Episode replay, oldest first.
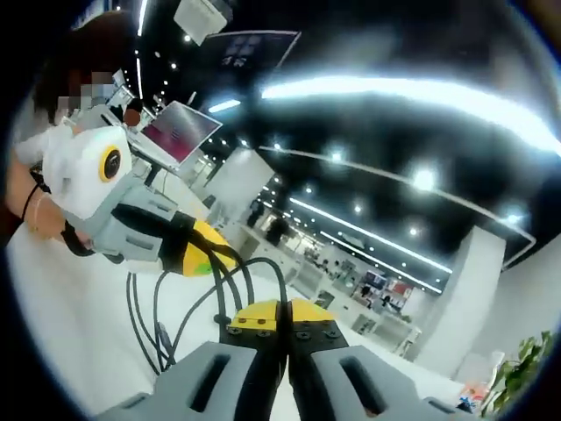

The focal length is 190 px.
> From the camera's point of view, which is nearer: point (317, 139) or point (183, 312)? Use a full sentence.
In this photo, of point (317, 139) and point (183, 312), the one closer to the camera is point (183, 312).
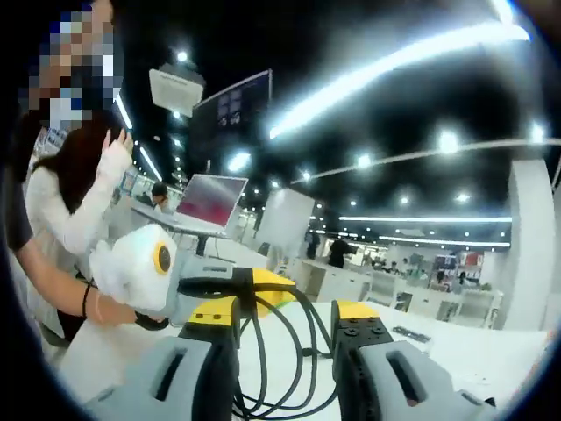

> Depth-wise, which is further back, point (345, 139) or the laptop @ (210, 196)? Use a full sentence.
Given point (345, 139) and the laptop @ (210, 196), the farther one from the lens is point (345, 139).
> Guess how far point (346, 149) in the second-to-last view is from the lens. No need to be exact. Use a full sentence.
From the lens, point (346, 149) in the second-to-last view is about 3.0 metres away.
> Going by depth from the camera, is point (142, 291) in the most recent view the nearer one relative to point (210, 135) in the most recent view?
yes
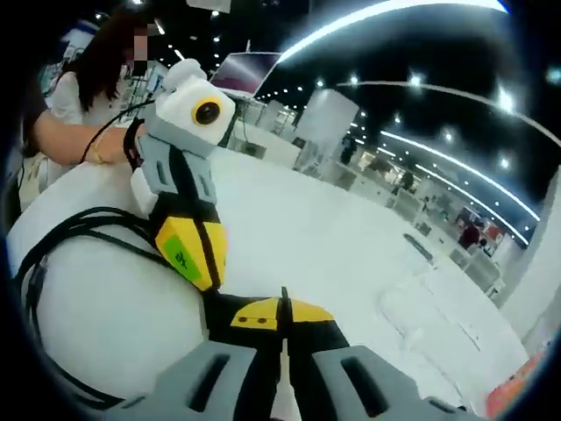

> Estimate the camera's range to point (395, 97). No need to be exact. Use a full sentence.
The range from the camera to point (395, 97) is 3.0 metres.
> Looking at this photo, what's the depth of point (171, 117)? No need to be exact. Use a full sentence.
The camera's distance to point (171, 117) comes out to 0.1 metres.
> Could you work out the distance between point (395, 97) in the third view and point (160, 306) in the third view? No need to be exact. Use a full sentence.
Point (395, 97) in the third view and point (160, 306) in the third view sit about 4.5 metres from each other.
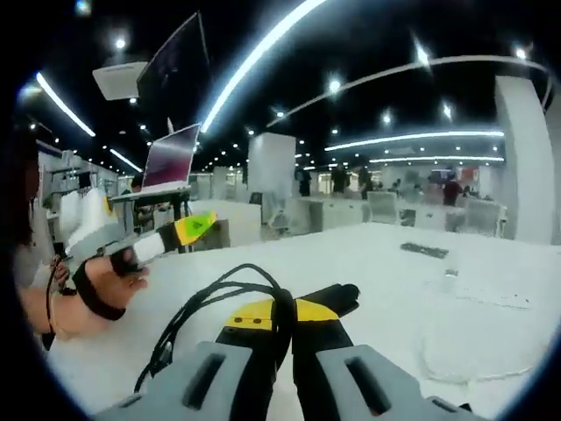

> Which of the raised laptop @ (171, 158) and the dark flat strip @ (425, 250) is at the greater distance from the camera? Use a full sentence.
Between the raised laptop @ (171, 158) and the dark flat strip @ (425, 250), the object deeper in the scene is the raised laptop.
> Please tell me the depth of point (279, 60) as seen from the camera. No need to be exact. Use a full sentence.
The distance from the camera to point (279, 60) is 2.1 metres.
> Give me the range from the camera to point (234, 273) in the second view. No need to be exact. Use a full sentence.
The camera's distance to point (234, 273) in the second view comes out to 0.2 metres.
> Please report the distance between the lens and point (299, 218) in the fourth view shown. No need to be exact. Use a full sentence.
The camera's distance to point (299, 218) in the fourth view shown comes out to 3.6 metres.
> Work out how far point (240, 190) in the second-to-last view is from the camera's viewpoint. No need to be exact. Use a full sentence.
In camera coordinates, point (240, 190) in the second-to-last view has a depth of 0.3 metres.
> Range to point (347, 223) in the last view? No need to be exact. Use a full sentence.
By my estimate, point (347, 223) in the last view is 2.5 metres from the camera.
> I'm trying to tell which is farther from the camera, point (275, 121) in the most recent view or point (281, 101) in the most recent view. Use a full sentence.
Of the pair point (275, 121) in the most recent view and point (281, 101) in the most recent view, the one farther out is point (275, 121) in the most recent view.
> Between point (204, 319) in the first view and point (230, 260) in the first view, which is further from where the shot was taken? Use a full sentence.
When point (230, 260) in the first view and point (204, 319) in the first view are compared by camera distance, the farther is point (204, 319) in the first view.
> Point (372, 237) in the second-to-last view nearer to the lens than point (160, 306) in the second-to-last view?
no
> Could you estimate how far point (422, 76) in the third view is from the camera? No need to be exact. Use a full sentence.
The camera depth at point (422, 76) in the third view is 1.8 metres.
